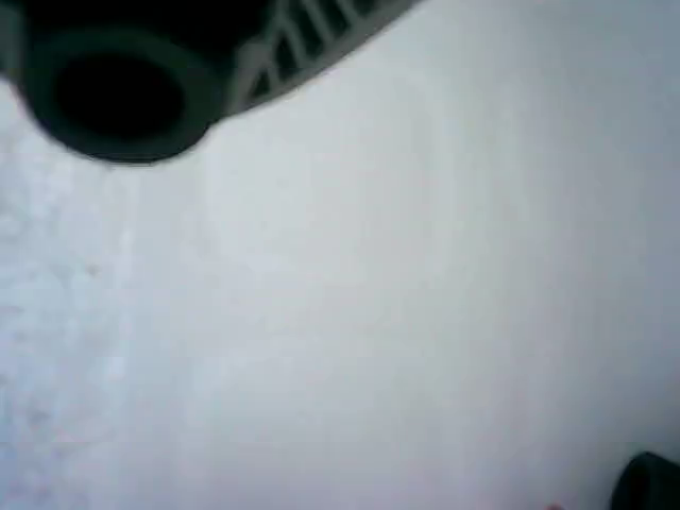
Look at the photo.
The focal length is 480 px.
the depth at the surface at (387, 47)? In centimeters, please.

20.1 centimeters

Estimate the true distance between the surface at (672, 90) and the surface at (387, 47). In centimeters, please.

12.2 centimeters

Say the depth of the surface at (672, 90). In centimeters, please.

20.3 centimeters

